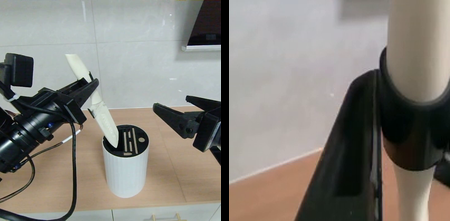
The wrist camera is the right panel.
The distance from the camera to the point at <245, 186> comes out to 68.6 cm.
The distance from the camera to the point at <342, 0> comes out to 69.1 cm.
The distance from the camera to the point at <269, 69> comes out to 66.2 cm.
The distance from the camera to the point at <254, 25> comes out to 61.0 cm.
The distance from the camera to the point at <277, 159> comes out to 75.4 cm.
The distance from the camera to the point at <237, 55> comes out to 61.5 cm.
Between the point at <229, 151> and the point at <269, 69>, the distance is 16.4 cm.
The estimated depth of the point at <229, 151> from the camera is 68.1 cm.
